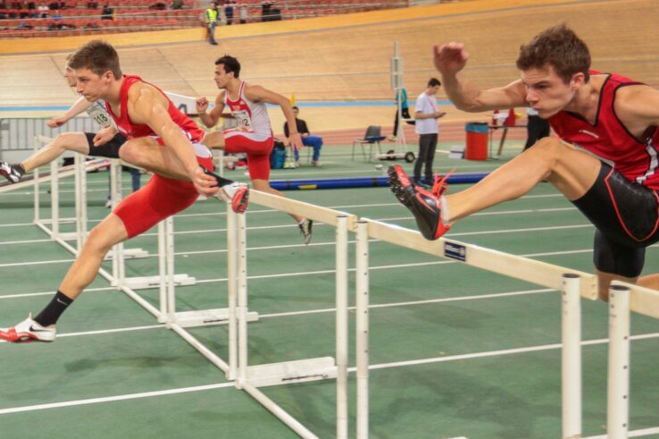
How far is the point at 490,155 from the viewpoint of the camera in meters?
25.0

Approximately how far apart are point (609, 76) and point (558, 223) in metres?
8.85

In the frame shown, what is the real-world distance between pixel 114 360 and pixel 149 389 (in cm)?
74

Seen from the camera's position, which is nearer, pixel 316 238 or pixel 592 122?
pixel 592 122

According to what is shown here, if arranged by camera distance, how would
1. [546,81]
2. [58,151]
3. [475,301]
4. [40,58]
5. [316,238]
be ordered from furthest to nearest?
[40,58], [316,238], [58,151], [475,301], [546,81]

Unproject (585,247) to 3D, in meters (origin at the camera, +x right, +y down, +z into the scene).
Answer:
(3.11, 0.34, 10.86)

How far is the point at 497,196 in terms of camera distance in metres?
3.89

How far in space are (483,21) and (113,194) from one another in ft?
93.6

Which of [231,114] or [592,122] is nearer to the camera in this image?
[592,122]

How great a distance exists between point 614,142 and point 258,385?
281cm

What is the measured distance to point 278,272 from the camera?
377 inches

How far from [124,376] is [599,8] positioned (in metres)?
33.0

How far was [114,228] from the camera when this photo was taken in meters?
5.88

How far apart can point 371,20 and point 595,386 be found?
3114 centimetres

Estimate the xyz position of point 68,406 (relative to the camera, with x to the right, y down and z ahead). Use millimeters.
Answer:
(-1618, 1157, 5384)

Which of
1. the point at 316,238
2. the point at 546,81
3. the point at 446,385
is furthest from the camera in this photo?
the point at 316,238

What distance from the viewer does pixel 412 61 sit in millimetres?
32612

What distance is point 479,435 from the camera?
16.1 feet

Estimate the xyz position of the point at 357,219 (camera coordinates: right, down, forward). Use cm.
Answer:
(14, 0, 435)

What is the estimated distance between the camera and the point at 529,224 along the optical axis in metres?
12.7

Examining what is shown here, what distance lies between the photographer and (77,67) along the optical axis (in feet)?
18.2

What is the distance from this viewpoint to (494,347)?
21.7 ft

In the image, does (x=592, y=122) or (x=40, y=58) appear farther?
(x=40, y=58)
